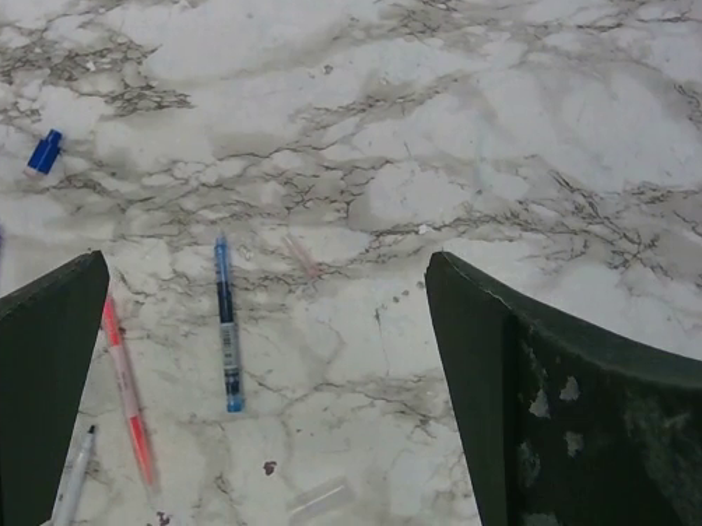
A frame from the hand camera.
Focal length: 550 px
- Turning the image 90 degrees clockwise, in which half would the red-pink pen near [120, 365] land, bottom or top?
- Top
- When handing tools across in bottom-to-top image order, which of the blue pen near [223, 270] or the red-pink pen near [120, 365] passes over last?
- The blue pen
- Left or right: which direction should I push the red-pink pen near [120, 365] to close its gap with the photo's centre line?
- Right
